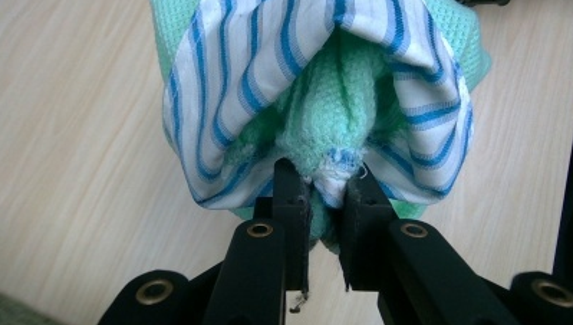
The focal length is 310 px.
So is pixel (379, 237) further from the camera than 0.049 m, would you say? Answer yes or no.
Yes

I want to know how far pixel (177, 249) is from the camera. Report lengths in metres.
0.247 m.

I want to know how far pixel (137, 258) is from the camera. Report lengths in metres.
Close to 0.246 m.

